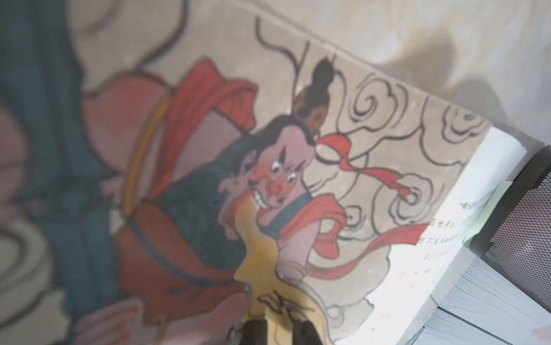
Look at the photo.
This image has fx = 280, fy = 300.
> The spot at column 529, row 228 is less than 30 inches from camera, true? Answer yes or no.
yes
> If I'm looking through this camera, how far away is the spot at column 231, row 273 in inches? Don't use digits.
three inches
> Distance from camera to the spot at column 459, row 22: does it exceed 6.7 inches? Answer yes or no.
no
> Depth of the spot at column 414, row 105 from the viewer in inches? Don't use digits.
three inches
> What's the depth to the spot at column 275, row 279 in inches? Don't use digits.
four inches
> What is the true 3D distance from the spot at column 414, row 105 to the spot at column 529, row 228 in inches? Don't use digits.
seventeen inches
